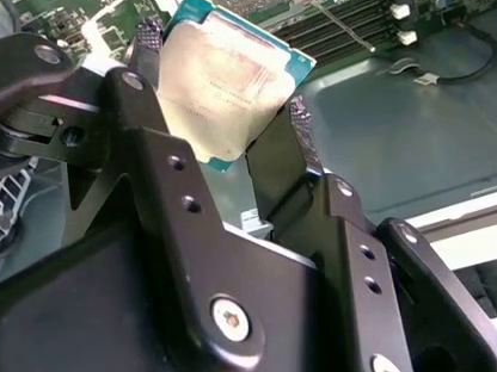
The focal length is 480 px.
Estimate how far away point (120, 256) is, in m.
0.071
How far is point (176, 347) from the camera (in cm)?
6.1
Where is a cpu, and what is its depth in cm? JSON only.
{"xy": [229, 85], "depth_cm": 14.2}
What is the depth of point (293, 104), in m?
0.150
